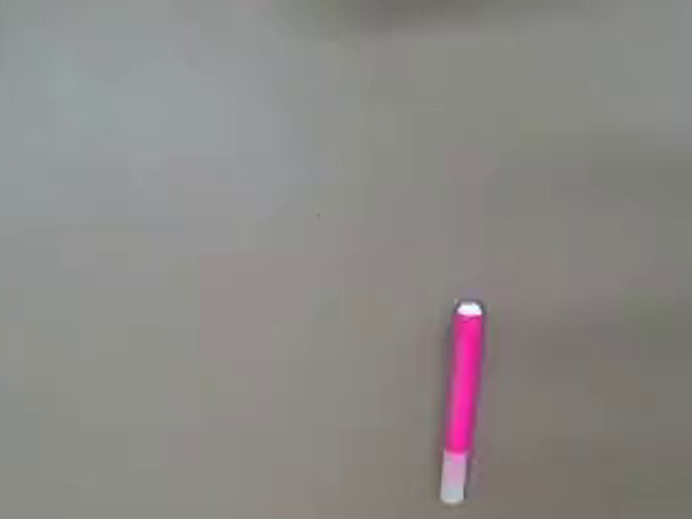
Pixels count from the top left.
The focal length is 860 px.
How far from the camera would you say the surface at (152,18) is?
Answer: Roughly 20.7 inches.
What's the z-distance of the surface at (264,243) from the camera?
Answer: Roughly 21.2 inches.
At what distance from the camera does the surface at (493,188) appear?
Answer: Roughly 20.7 inches.
How distant is the surface at (152,18) from the surface at (214,117)?
Answer: Roughly 2.6 inches.
